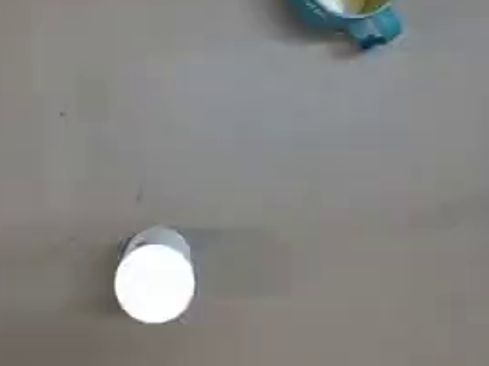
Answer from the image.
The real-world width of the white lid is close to 5.6 cm.
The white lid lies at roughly 50.8 cm from the camera.
